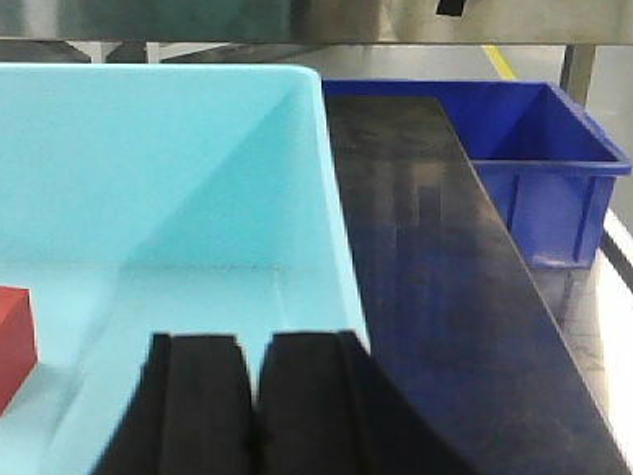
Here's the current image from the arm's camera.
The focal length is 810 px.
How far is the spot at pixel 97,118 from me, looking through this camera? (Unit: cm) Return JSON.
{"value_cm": 34.2}
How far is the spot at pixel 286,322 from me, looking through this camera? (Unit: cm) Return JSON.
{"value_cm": 34.0}
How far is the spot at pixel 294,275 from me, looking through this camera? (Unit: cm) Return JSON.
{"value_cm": 31.9}
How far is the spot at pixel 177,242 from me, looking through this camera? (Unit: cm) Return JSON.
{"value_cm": 37.2}
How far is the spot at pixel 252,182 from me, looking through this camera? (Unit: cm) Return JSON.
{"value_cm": 36.2}
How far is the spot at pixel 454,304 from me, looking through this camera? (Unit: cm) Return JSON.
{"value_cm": 37.6}
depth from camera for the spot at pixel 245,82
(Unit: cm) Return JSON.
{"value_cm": 34.1}
